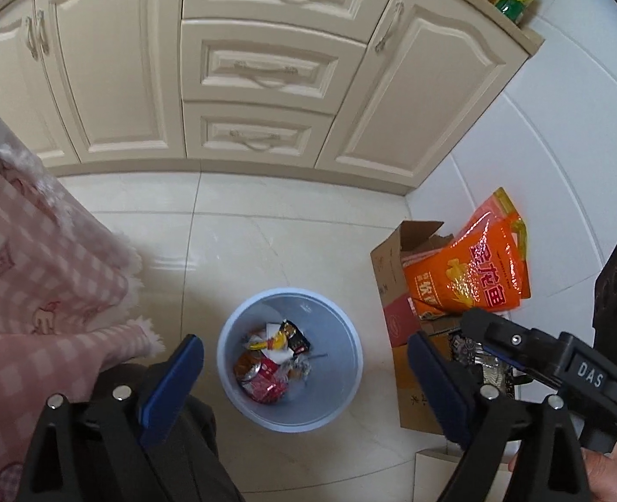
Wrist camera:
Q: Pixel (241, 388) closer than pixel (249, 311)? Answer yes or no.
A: no
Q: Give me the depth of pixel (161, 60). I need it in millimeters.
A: 430
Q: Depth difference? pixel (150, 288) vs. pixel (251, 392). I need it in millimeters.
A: 96
